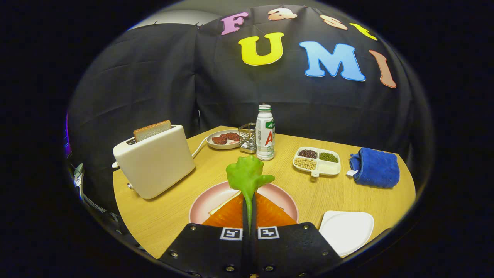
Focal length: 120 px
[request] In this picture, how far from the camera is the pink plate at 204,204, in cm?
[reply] 22.3 centimeters.
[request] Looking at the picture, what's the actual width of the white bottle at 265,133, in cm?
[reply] 5.9 centimeters.
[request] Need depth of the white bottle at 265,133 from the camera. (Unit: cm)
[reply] 37.8 centimeters.
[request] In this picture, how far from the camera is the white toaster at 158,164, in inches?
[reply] 9.6 inches.
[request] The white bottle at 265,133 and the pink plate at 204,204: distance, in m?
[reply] 0.283 meters.
